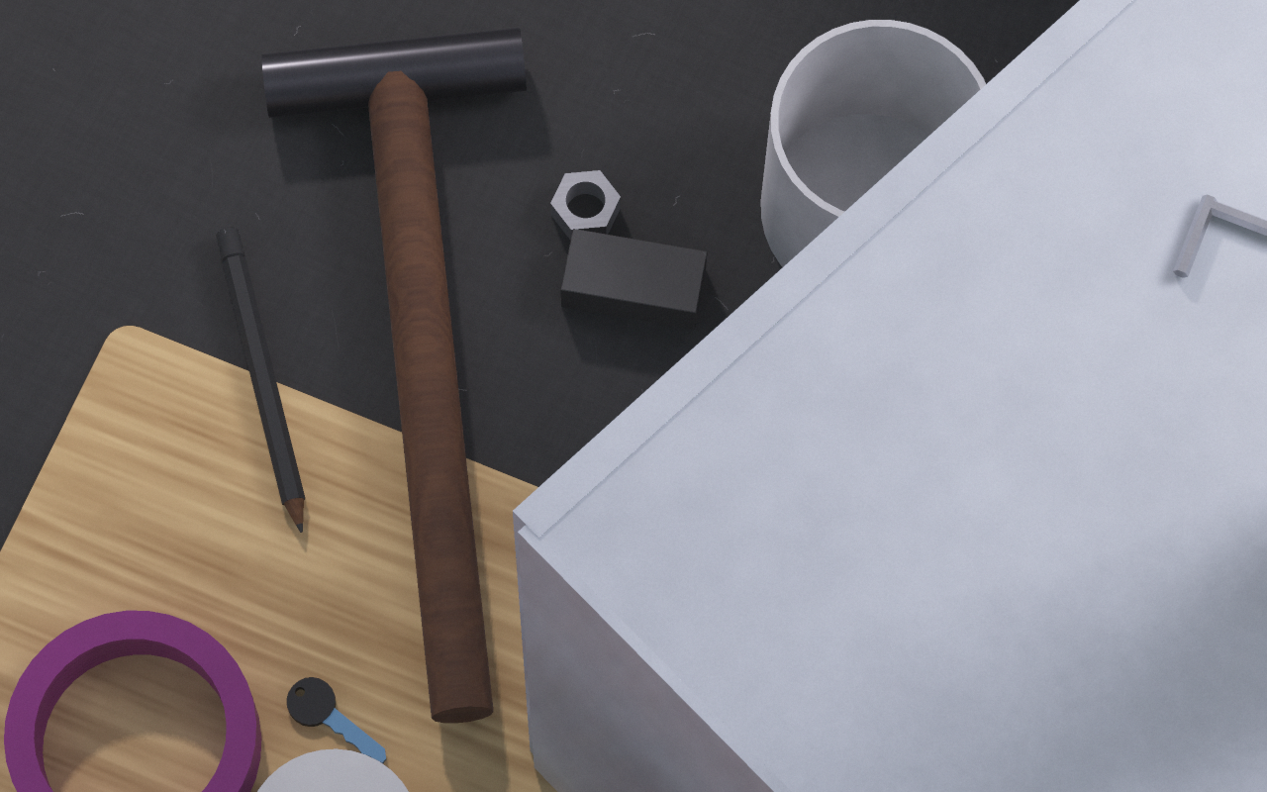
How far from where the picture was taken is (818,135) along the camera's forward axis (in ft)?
4.989

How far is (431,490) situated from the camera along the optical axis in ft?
4.727

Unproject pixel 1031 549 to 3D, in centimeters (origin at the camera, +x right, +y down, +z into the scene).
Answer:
(12.6, 4.9, 112.7)

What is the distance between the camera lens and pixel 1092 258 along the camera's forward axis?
3.806ft

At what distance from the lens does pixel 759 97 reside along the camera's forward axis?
1.531m

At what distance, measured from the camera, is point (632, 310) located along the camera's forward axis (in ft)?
4.875

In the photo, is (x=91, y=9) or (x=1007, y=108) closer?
(x=1007, y=108)

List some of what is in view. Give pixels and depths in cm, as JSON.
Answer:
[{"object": "hammer", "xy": [419, 310], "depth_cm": 146.7}, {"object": "pencil", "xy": [261, 373], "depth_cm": 147.4}]

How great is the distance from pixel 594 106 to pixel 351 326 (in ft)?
0.470

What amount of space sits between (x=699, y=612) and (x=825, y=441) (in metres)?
0.070

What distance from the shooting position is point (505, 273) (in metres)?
1.502

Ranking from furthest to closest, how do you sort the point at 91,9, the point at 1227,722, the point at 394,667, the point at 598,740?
the point at 91,9 → the point at 394,667 → the point at 598,740 → the point at 1227,722

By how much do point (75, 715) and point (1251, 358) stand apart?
1.740 feet

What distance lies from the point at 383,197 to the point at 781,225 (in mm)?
167

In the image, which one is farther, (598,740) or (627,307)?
(627,307)

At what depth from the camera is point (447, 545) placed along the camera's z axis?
56.42 inches

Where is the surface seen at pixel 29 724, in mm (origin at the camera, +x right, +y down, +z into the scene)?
(-239, 130, 1408)

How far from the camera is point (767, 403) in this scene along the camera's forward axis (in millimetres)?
1142
